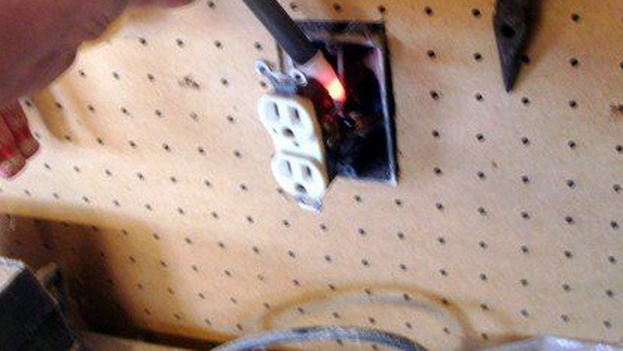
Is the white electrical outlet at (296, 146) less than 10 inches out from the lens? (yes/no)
no
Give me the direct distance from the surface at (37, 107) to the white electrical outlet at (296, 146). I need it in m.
~0.216 meters
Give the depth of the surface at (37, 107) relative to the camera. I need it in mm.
That's 653 millimeters.
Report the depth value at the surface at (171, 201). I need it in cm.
Around 66.1 centimeters.
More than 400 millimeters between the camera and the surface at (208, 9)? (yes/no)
yes
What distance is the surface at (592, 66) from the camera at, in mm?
505 millimeters.
